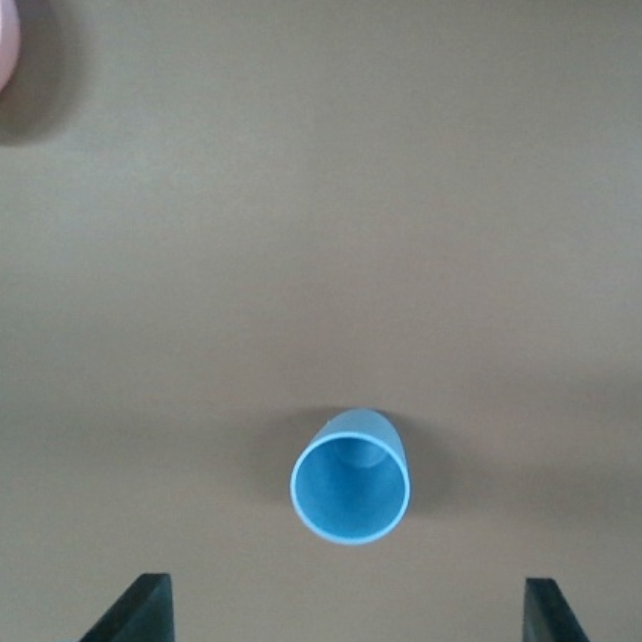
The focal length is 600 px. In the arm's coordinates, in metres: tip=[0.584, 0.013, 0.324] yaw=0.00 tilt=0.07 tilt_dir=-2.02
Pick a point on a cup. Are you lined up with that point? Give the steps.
Cup: at (349, 484)
Spot straight below the gripper: (388, 375)
Error right in the image ≈ -0.031 m
Error up in the image ≈ -0.084 m
Image right, in the arm's axes = (cos(yaw), sin(yaw)) = (cos(0.00), sin(0.00)) = (1.000, 0.000)
Image up, in the arm's axes = (-sin(yaw), cos(yaw)) = (0.000, 1.000)
Move = error right × image right + error up × image up = -0.031 × (1.000, 0.000) + (-0.084) × (0.000, 1.000) = (-0.031, -0.084) m
New position = tip + move = (0.584, 0.013) + (-0.031, -0.084) = (0.553, -0.071) m
Distance to move = √((-0.031)² + (-0.084)²) = 0.090 m
Lined up (within 0.02 m)? 0.090 ≥ 0.02, so no
